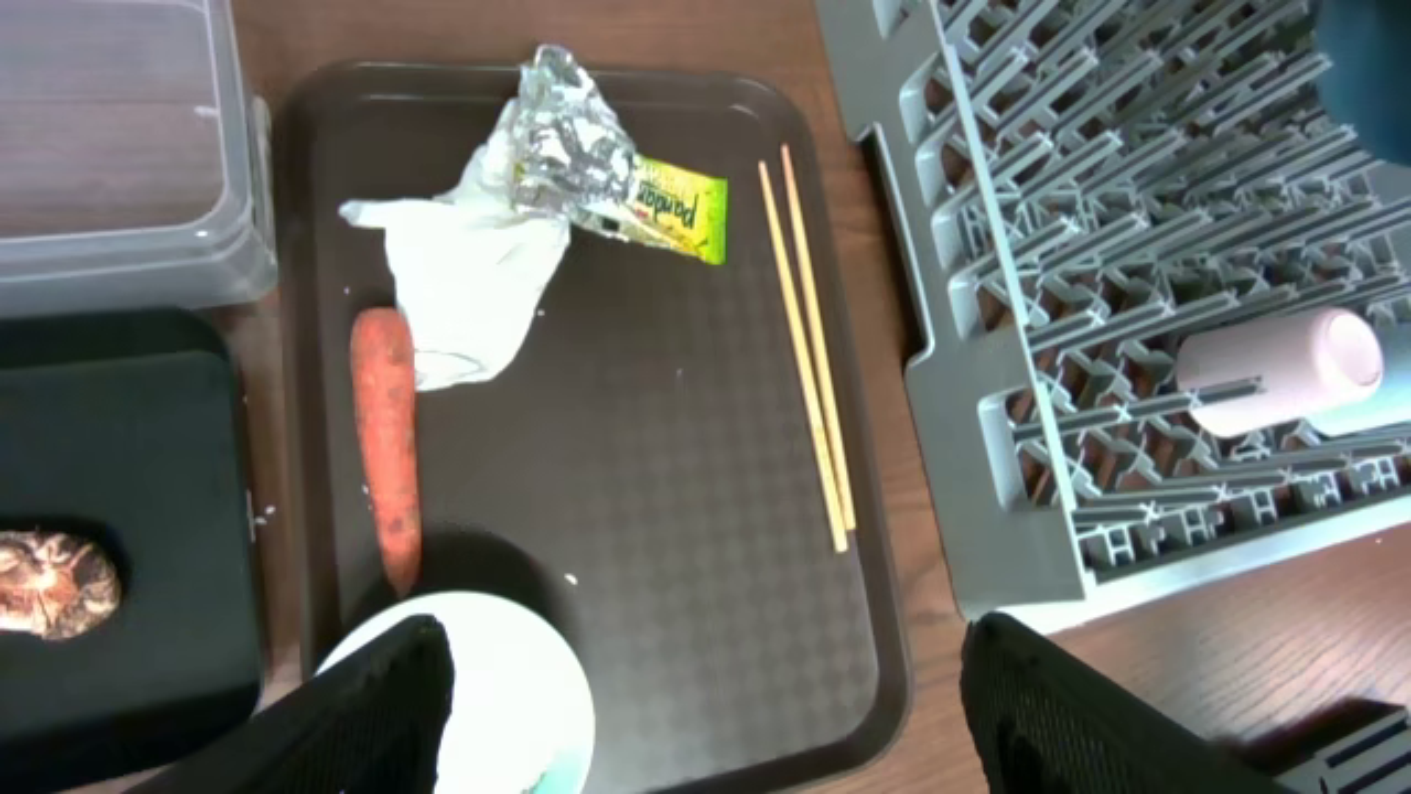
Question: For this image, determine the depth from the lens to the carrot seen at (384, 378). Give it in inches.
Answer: Somewhere near 13.2 inches.

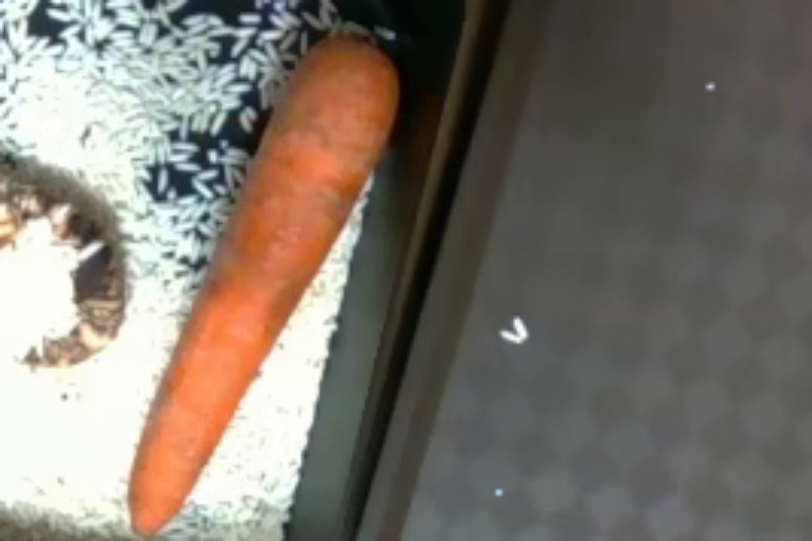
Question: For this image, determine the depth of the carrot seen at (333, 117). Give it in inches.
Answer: Somewhere near 9.1 inches.

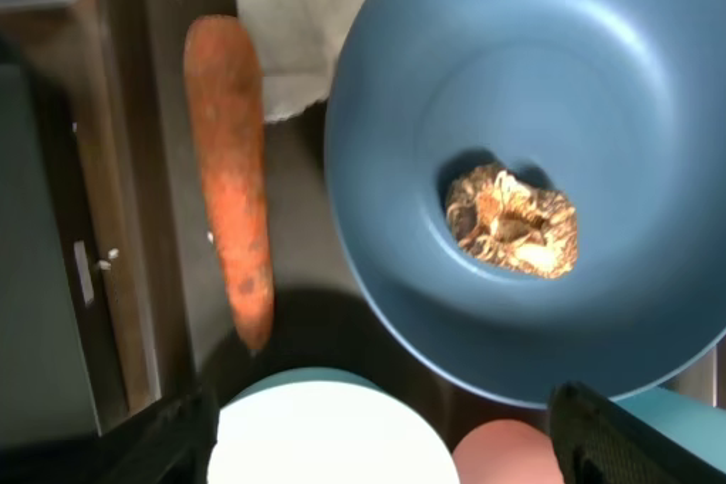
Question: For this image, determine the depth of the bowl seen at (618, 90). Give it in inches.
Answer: Somewhere near 8.9 inches.

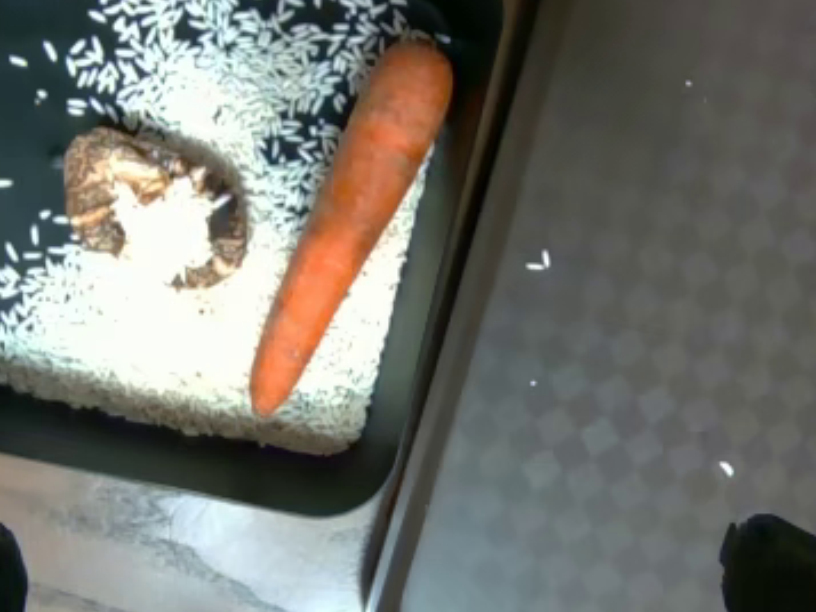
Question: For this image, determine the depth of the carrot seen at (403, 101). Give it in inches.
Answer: Somewhere near 9.1 inches.

